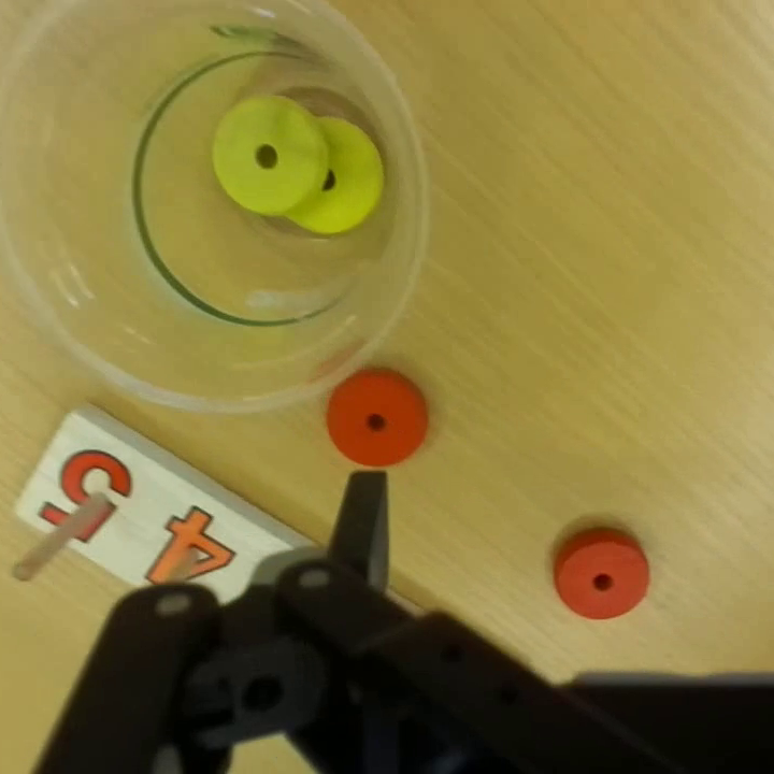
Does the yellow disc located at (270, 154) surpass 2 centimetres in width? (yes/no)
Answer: Yes.
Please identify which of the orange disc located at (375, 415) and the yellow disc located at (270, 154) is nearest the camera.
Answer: That's the yellow disc.
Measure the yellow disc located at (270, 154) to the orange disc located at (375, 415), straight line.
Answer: I get 9.9 centimetres.
